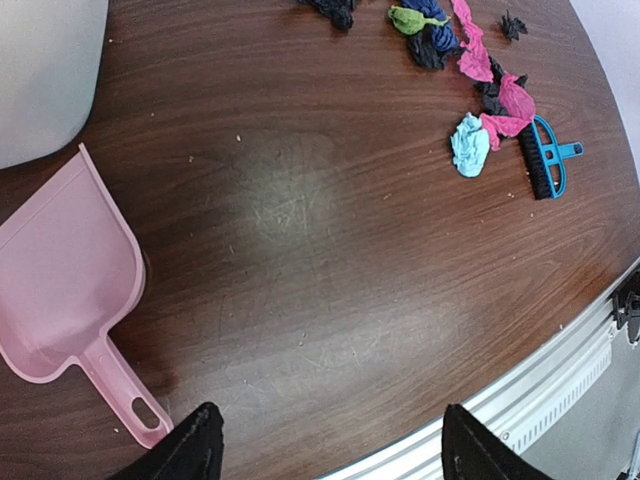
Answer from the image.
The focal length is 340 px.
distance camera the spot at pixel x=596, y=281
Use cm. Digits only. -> 38.9
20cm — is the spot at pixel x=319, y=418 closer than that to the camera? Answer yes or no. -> no
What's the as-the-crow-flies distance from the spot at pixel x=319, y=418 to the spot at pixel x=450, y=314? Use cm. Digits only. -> 15.0
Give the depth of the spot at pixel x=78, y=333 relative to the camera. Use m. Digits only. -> 0.195
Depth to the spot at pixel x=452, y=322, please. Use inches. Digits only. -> 11.6
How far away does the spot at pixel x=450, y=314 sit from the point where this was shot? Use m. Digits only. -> 0.295
